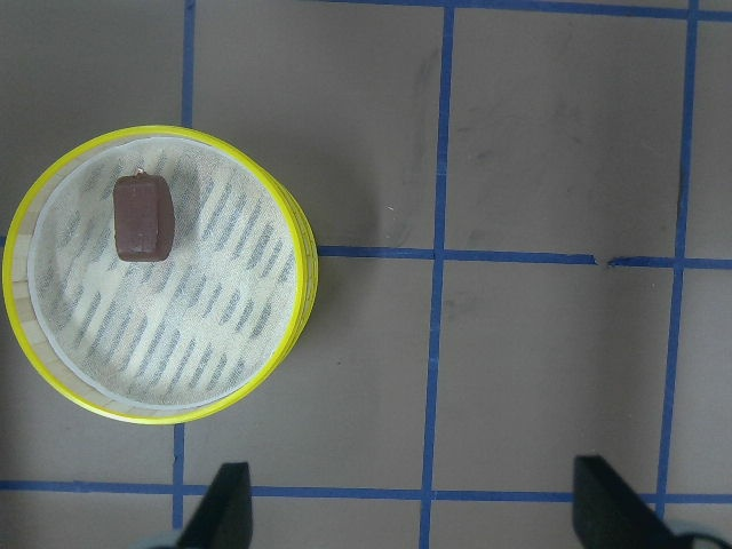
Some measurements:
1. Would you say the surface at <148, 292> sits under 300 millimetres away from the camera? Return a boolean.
false
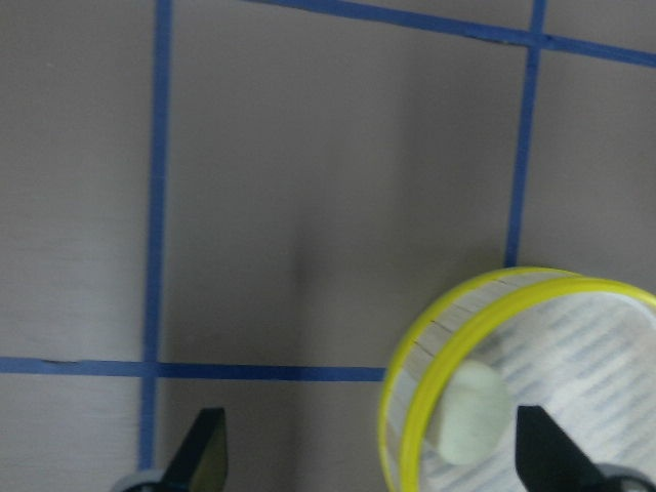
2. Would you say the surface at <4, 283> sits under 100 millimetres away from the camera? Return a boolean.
false
